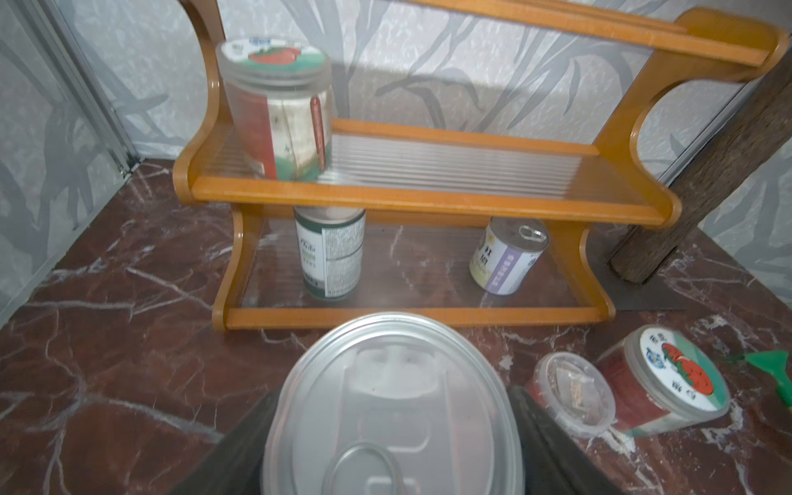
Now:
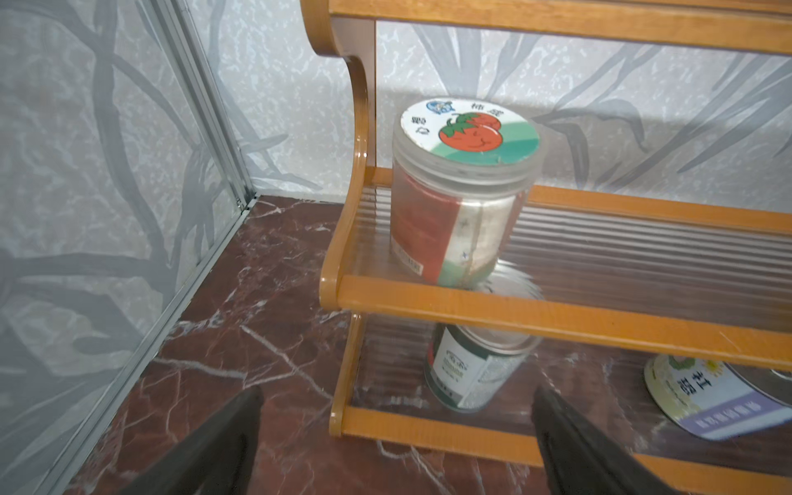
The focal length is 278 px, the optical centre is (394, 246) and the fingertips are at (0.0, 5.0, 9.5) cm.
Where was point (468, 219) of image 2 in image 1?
[277, 115]
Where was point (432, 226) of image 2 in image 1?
[258, 125]
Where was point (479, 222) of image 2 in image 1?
[285, 117]
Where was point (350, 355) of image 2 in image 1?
[232, 269]
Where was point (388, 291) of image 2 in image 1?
[235, 184]
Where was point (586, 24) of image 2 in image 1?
out of view
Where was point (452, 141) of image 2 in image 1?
[256, 58]
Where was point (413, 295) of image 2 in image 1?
[255, 185]
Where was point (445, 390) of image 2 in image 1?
[312, 282]
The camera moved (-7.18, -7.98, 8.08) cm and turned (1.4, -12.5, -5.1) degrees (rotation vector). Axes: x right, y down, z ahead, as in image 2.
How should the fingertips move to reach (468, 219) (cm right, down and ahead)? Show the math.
In image 1: (277, 115)
Lens distortion: small
Corrected for the turn = (277, 115) rotated by (-1.4, 12.5, 5.1) degrees = (355, 124)
Shift in x = 355 − 468 = -113 px
Pixels from centre = 355 − 394 = -39 px
Depth = (focal length × move right − pixels from centre × move ahead) ÷ shift = (278 × (-7.18) − (-39) × 8.08) ÷ (-113) = (-1996.04 − (-315.12)) ÷ (-113) = -1680.92 ÷ (-113) = 14.9 cm
Right of the camera = (x − centre x) × depth ÷ focal length = (468 − 394) × 14.9 ÷ 278 = 4.0 cm
Down from the camera = (y − centre y) × depth ÷ focal length = (219 − 246) × 14.9 ÷ 278 = -1.4 cm
Offset = (right, down, depth) − fingertips = (4.0, -1.4, 14.9) − (0.0, 5.0, 9.5) = (4.0, -6.4, 5.4) cm
Between the fingers? no
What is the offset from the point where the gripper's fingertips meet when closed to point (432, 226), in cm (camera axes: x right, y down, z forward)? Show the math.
In image 1: (258, 125)
Lens distortion: small
Corrected for the turn = (258, 125) rotated by (-1.4, 12.5, 5.1) degrees = (338, 133)
Shift in x = 338 − 432 = -94 px
Pixels from centre = 338 − 394 = -56 px
Depth = (focal length × move right − pixels from centre × move ahead) ÷ shift = (278 × (-7.18) − (-56) × 8.08) ÷ (-94) = (-1996.04 − (-452.48)) ÷ (-94) = -1543.56 ÷ (-94) = 16.4 cm
Right of the camera = (x − centre x) × depth ÷ focal length = (432 − 394) × 16.4 ÷ 278 = 2.2 cm
Down from the camera = (y − centre y) × depth ÷ focal length = (226 − 246) × 16.4 ÷ 278 = -1.2 cm
Offset = (right, down, depth) − fingertips = (2.2, -1.2, 16.4) − (0.0, 5.0, 9.5) = (2.2, -6.2, 6.9) cm
Between the fingers? no
